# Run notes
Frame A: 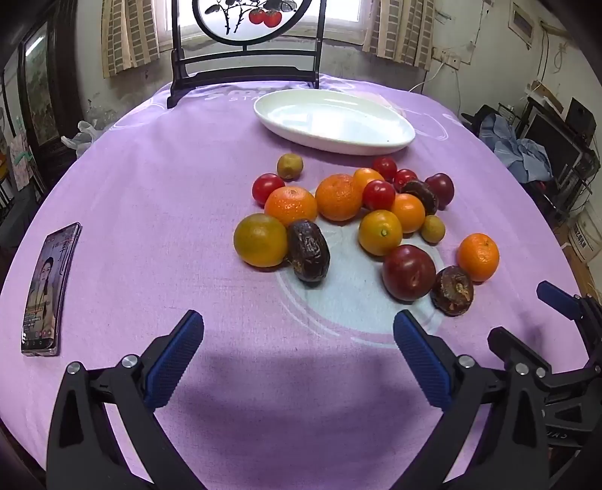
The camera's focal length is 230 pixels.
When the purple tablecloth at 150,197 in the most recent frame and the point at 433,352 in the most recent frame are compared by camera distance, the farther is the purple tablecloth at 150,197 in the most recent frame.
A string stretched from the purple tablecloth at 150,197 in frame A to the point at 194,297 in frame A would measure 14.1cm.
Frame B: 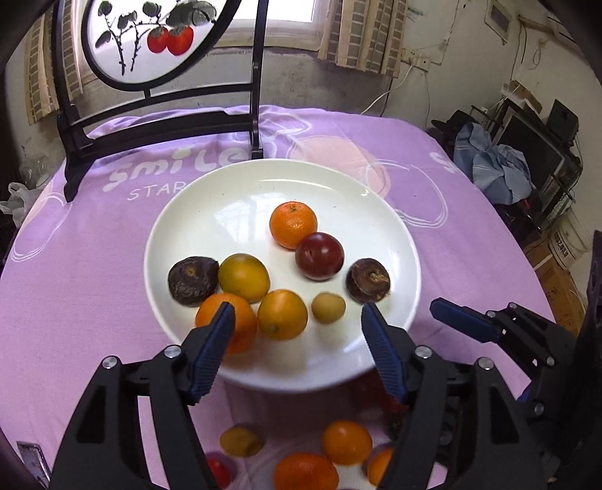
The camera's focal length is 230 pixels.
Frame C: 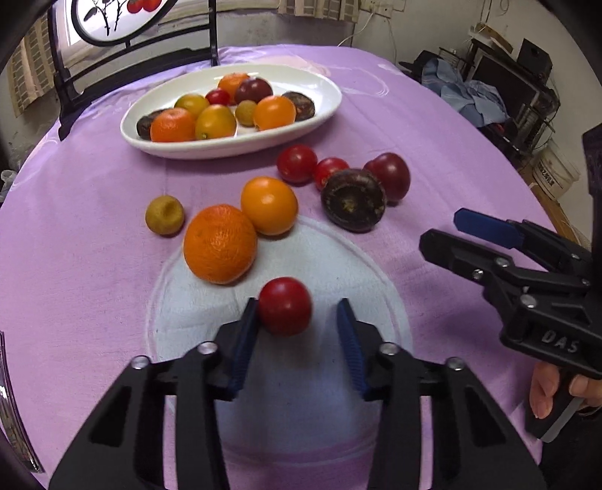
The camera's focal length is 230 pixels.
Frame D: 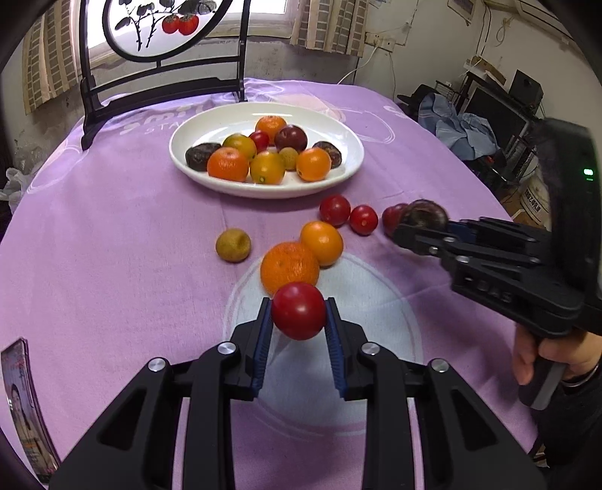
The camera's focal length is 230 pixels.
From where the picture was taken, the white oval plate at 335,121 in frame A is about 34.3cm away.
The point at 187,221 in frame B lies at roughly 22.1cm from the camera.
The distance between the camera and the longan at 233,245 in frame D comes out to 17.7cm.
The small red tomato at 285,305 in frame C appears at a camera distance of 10.6cm.
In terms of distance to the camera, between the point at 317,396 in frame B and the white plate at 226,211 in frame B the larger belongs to the white plate at 226,211 in frame B.
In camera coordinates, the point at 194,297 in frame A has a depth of 15.4cm.
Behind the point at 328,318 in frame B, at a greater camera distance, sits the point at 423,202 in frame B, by 13.6cm.
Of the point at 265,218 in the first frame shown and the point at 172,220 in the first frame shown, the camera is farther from the point at 172,220 in the first frame shown.
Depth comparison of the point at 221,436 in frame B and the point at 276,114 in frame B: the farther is the point at 276,114 in frame B.
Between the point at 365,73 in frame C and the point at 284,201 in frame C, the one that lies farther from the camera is the point at 365,73 in frame C.
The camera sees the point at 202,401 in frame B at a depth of 13.6cm.
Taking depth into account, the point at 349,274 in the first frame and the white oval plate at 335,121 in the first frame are 28.8cm apart.
